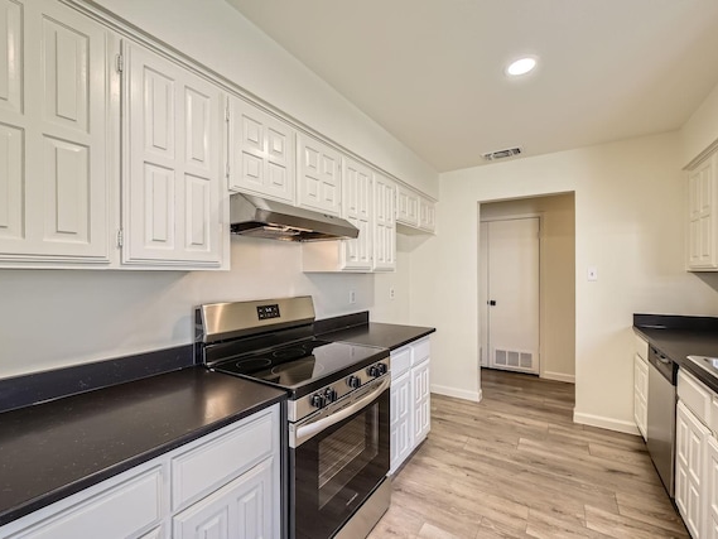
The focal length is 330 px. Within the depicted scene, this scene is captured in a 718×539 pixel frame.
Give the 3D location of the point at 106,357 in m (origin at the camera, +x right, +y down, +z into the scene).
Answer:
(-1.02, 0.36, 1.37)

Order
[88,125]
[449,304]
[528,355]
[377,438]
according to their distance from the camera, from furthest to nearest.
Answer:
1. [528,355]
2. [449,304]
3. [377,438]
4. [88,125]

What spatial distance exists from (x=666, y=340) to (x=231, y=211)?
9.30 ft

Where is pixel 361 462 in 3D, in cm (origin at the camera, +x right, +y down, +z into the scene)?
(2, 102, 177)

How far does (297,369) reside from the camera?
1623 millimetres

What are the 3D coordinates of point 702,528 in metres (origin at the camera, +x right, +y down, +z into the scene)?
(1.56, 1.18, 1.49)

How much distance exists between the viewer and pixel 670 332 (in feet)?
8.21

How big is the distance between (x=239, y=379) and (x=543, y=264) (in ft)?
13.5

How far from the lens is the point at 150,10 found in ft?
4.03

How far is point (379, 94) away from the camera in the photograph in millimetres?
2204

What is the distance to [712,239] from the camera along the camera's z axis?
221cm

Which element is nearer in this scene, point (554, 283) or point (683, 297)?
point (683, 297)

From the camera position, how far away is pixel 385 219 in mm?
2752

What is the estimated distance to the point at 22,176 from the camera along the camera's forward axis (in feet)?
3.18

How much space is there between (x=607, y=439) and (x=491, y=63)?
10.0ft

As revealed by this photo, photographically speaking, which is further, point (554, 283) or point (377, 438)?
point (554, 283)

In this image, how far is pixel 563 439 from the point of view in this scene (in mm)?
2774

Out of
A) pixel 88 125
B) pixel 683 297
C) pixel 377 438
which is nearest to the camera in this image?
pixel 88 125

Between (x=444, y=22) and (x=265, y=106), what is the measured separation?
95 centimetres

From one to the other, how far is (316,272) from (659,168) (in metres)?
3.01

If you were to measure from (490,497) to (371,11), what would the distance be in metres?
2.77

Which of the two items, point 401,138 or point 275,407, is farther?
point 401,138

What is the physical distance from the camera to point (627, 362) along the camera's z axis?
9.49 feet
